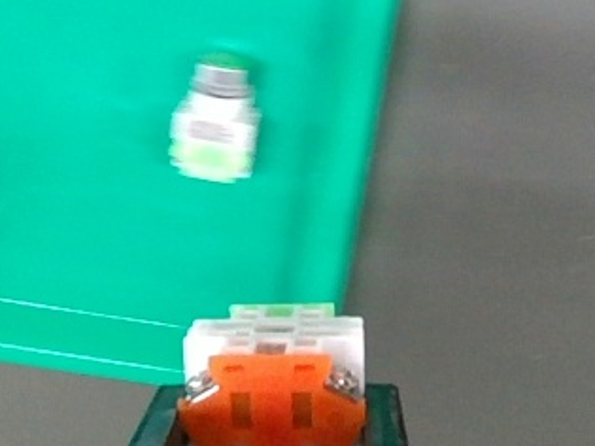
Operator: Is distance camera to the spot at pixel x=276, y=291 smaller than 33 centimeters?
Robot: no
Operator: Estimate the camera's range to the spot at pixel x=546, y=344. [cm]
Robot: about 45.3 centimeters
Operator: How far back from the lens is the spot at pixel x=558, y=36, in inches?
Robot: about 14.4 inches
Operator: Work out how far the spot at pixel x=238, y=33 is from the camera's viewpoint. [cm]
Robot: about 37.6 centimeters
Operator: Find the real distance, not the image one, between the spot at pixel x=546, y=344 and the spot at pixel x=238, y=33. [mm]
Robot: about 265 millimeters
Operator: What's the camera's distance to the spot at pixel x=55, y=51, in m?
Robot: about 0.387 meters
